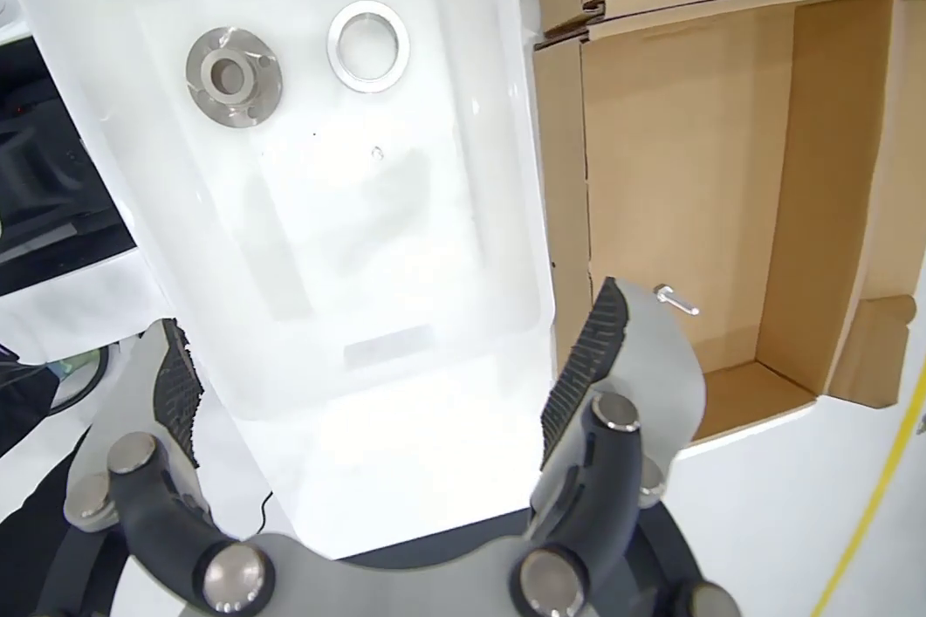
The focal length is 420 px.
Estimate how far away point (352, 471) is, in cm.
40.1
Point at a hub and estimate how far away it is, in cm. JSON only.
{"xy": [236, 78], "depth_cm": 24.3}
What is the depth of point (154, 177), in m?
0.277
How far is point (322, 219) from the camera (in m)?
0.300
